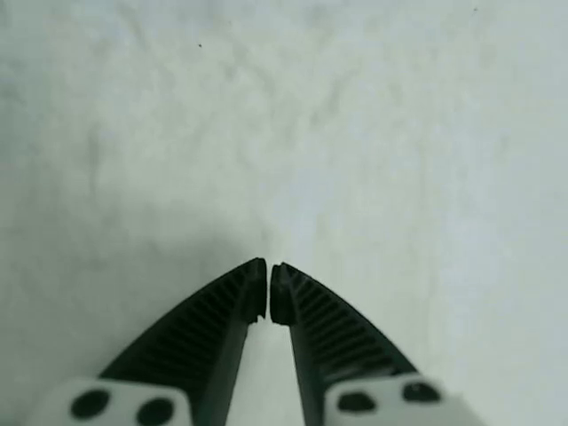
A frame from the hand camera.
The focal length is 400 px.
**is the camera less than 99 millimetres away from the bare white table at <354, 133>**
No.

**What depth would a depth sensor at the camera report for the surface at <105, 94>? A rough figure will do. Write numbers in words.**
One hundred forty millimetres.

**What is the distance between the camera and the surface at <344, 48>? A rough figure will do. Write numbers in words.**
One hundred fifty-six millimetres.

